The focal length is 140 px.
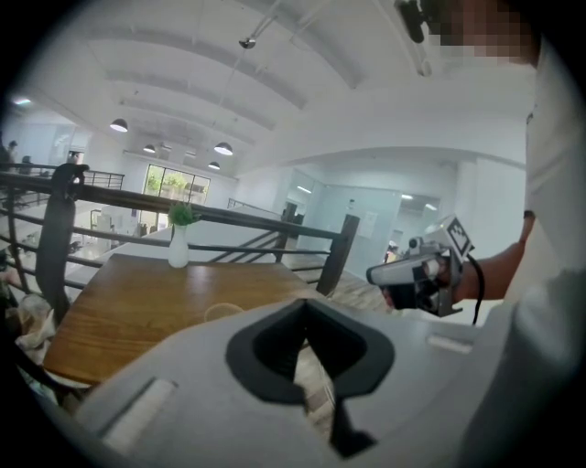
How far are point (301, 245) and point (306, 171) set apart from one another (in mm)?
2374

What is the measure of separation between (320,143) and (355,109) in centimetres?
86.5

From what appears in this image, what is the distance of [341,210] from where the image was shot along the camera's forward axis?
414.6 cm

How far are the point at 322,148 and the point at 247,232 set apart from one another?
2011 mm

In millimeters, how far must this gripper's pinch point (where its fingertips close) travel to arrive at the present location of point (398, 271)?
146

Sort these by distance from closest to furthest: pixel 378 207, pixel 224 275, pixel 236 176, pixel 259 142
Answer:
pixel 224 275 → pixel 378 207 → pixel 259 142 → pixel 236 176

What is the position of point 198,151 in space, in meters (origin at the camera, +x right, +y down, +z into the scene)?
(-4.405, -3.548, 4.719)

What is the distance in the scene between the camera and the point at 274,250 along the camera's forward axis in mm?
1079

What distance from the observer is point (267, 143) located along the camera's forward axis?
156.81 inches

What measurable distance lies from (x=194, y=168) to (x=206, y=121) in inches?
95.52

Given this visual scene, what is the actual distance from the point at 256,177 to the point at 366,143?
156.56 inches

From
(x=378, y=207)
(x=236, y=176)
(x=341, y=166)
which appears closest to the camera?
(x=378, y=207)

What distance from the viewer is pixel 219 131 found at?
3746mm

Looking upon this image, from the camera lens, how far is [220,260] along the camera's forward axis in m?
2.155

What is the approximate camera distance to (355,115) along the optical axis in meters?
1.713

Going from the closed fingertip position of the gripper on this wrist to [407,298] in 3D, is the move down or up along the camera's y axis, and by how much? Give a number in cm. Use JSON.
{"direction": "down", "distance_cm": 5.7}

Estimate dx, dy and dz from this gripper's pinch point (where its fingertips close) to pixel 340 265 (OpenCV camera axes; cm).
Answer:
(53.6, 39.1, 166.5)

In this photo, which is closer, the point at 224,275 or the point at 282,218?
the point at 224,275

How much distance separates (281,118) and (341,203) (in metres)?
3.202

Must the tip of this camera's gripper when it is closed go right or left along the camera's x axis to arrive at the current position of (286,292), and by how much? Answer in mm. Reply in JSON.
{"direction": "left", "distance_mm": 74}

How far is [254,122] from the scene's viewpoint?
11.191 ft

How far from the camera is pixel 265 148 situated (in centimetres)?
402.3

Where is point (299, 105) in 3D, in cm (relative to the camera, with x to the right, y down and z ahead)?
(1.2, -322.1, 276.7)

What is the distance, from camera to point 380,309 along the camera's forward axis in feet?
6.730

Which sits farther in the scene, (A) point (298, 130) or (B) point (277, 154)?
(B) point (277, 154)

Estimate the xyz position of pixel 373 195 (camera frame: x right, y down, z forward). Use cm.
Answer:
(204.2, -103.5, 350.2)

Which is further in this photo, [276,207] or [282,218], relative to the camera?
[276,207]
